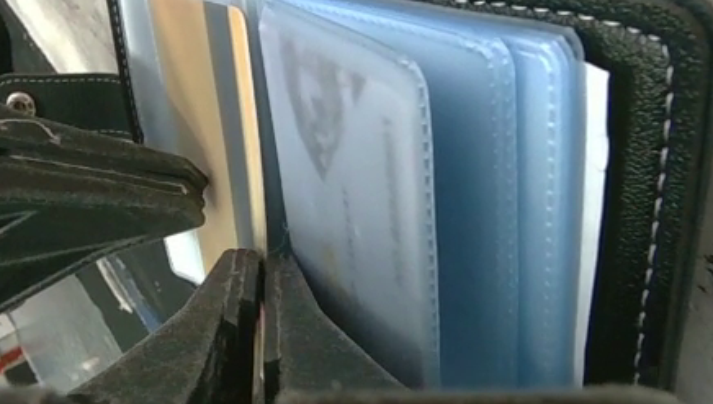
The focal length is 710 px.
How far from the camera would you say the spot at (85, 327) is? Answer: 39.3 cm
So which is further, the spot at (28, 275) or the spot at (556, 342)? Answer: the spot at (28, 275)
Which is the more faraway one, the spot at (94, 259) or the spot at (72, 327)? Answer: the spot at (72, 327)
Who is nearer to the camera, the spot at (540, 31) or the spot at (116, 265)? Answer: the spot at (540, 31)
